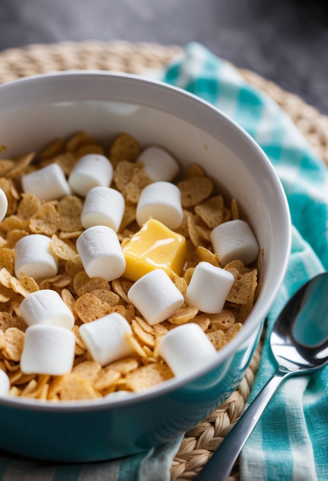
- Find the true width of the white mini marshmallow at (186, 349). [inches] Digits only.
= 0.6
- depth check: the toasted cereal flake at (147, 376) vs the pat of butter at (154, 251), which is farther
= pat of butter
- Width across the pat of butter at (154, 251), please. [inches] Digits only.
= 0.9
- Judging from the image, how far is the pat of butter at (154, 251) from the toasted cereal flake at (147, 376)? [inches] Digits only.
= 2.1
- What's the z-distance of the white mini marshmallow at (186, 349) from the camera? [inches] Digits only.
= 9.1
